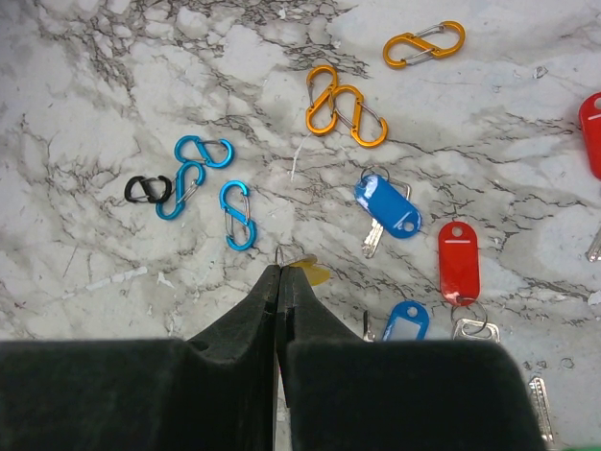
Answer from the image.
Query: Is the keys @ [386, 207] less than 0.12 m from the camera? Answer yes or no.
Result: no
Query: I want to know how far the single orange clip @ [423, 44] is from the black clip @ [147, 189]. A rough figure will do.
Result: 0.23 m
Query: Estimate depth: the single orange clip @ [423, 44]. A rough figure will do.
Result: 0.24 m
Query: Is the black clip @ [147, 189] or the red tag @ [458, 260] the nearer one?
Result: the red tag
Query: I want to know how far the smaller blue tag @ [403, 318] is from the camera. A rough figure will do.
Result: 0.22 m
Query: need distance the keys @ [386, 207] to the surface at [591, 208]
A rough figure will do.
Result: 0.11 m
